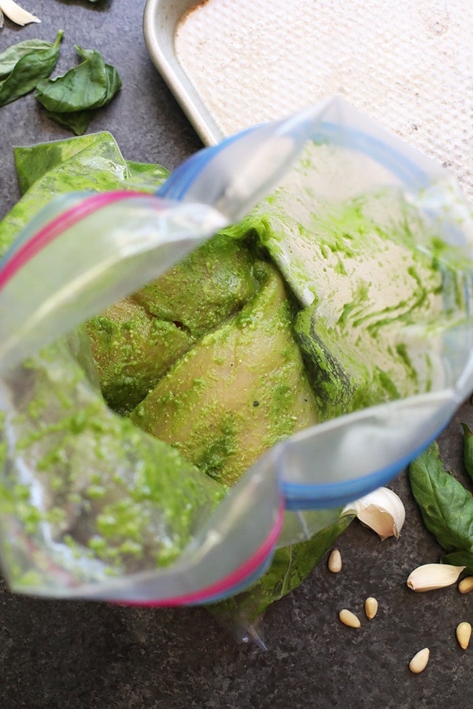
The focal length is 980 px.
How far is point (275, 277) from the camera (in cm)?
40.1
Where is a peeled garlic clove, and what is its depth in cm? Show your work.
Pixel: (379, 512)
Edge pixels: (350, 502), (404, 520)
Span in the image = sqrt((404 - 350)^2 + (520 - 502)^2) = 57 px
Real span ≈ 2.7 cm
Depth = focal length * real span / span in the image = 980 * 2.7 / 57 = 46.4 cm
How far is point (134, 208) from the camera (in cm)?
30.9
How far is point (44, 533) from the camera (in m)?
0.304
